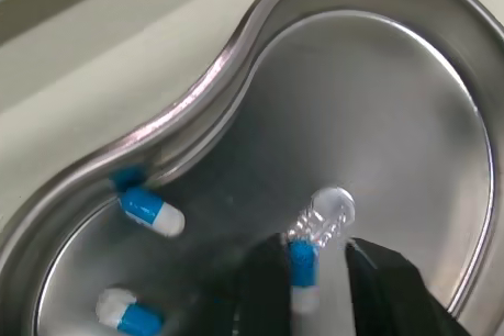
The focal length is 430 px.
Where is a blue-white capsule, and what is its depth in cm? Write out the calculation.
Pixel: (120, 311)
Edges: (98, 298), (159, 329)
Apparent size = √((159 − 98)² + (329 − 298)²) = 68 px
Actual size ≈ 1.9 cm
Depth = focal length × actual size / apparent size = 430 × 1.9 / 68 = 12.0 cm
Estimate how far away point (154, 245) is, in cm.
12.3
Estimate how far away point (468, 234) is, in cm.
15.2
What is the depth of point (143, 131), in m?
0.11
